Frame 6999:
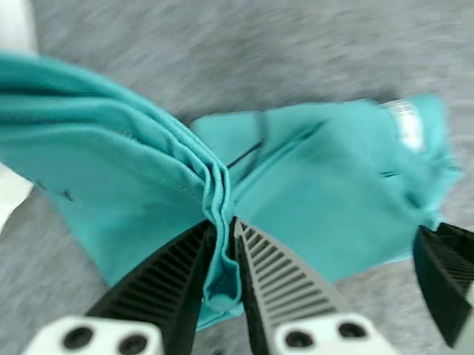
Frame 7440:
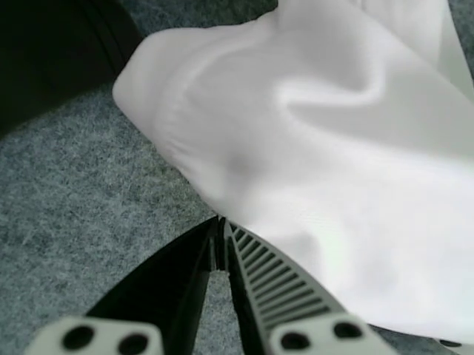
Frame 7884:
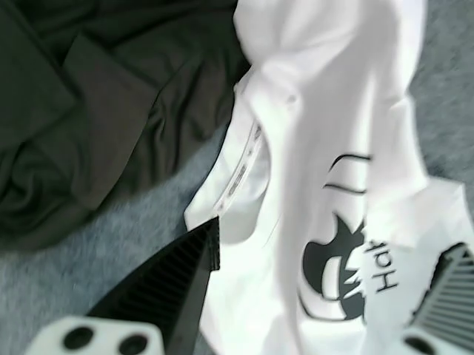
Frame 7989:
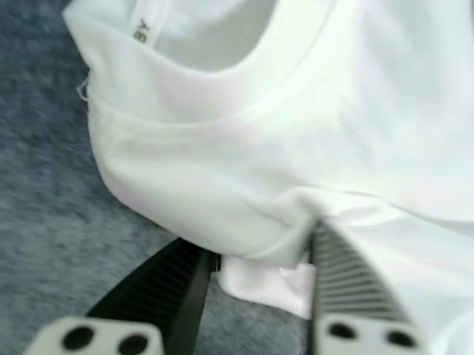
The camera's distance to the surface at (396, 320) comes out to eight centimetres.
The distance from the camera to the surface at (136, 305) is nine centimetres.
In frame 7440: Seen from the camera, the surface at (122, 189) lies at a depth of sixteen centimetres.
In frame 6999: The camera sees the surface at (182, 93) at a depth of nineteen centimetres.
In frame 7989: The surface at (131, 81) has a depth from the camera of ten centimetres.
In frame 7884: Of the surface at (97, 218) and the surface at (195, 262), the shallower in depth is the surface at (195, 262).
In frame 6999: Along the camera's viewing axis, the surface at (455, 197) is twenty-three centimetres out.
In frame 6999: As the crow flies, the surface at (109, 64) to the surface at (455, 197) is twenty-four centimetres.
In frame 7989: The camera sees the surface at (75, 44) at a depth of ten centimetres.
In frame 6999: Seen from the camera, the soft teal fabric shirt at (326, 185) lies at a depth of nineteen centimetres.
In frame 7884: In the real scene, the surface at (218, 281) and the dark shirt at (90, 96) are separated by sixteen centimetres, point to point.
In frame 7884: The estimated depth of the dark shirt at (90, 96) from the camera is twenty-two centimetres.
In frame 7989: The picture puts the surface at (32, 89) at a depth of ten centimetres.
